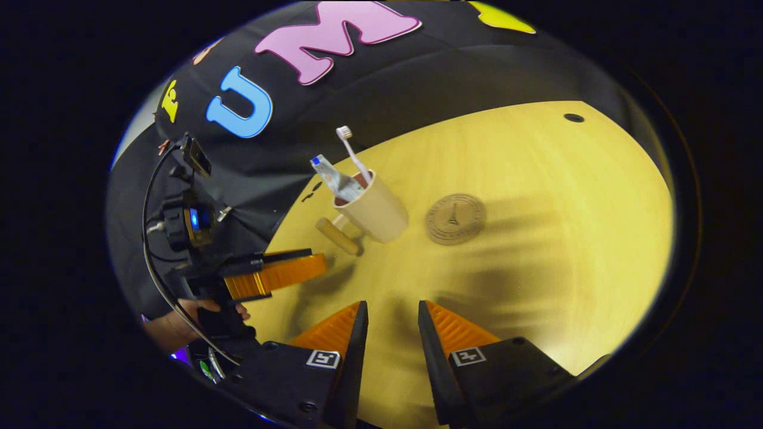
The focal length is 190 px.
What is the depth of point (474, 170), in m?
0.286
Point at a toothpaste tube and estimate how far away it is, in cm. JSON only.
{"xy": [343, 185], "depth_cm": 25.5}
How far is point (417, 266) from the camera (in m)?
0.240
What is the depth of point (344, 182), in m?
0.254
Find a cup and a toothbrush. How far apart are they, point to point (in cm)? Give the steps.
Cup: pixel (377, 213), depth ≈ 25.8 cm
Toothbrush: pixel (343, 131), depth ≈ 22.9 cm
Offset across the image ≈ 13.3 cm
Depth offset = 25.8 - 22.9 = 2.9 cm
Distance = √(offset across the image² + depth offset²) = √(13.3² + 2.9²) = 13.6 cm
